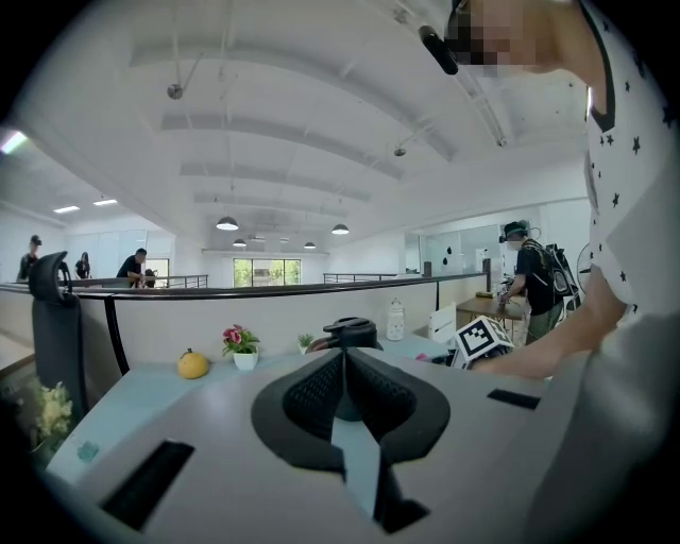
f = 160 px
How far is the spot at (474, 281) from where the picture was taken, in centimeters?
about 168.1 cm
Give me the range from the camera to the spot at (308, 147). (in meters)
about 2.738 m
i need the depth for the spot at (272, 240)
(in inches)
about 230.2 in
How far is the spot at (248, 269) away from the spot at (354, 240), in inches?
about 163.2 in
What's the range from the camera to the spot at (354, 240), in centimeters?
about 610.7 cm
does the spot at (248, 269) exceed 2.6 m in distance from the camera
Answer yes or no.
yes
